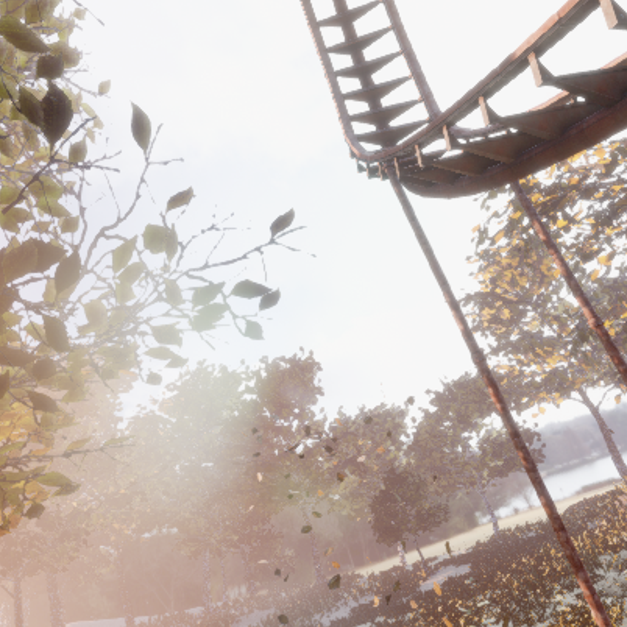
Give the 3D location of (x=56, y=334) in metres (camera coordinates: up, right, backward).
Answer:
(-0.26, -3.04, -5.77)

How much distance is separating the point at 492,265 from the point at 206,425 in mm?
48269

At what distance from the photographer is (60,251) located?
5657mm

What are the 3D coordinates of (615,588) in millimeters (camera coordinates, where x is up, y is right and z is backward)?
(-12896, 14005, -23294)

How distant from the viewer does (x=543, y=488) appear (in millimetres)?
7122

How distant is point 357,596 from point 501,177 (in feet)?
148

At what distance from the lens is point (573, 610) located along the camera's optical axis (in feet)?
65.1

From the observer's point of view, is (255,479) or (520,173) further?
(255,479)

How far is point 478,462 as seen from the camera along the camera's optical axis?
192 feet

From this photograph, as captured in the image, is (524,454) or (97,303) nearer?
(524,454)

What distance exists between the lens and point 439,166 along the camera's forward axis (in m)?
8.36

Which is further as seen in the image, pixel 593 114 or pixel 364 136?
pixel 364 136

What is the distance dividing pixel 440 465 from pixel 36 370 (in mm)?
62533

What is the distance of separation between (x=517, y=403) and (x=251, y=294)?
174 ft

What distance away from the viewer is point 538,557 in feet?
110

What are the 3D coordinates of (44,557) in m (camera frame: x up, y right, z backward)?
(-25.23, -27.76, -49.10)

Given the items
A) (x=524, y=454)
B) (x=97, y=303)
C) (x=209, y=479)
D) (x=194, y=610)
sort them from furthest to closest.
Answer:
1. (x=194, y=610)
2. (x=209, y=479)
3. (x=97, y=303)
4. (x=524, y=454)

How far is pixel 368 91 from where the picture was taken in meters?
13.7

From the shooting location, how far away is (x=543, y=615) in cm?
2120

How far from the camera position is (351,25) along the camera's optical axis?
577 inches

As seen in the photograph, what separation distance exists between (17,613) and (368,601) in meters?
29.5

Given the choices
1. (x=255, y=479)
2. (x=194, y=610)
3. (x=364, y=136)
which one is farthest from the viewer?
(x=194, y=610)

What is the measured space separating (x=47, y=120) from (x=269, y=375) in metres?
54.4
